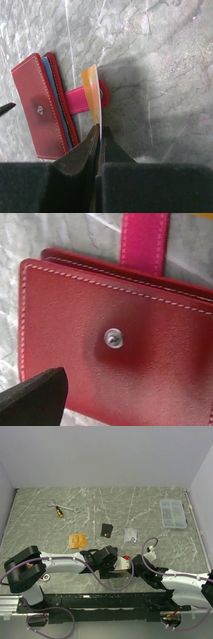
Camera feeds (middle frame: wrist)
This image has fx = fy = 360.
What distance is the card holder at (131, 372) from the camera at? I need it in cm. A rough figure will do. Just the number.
16
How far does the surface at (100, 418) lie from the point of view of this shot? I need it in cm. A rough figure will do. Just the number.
18
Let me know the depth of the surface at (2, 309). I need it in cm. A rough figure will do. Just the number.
22
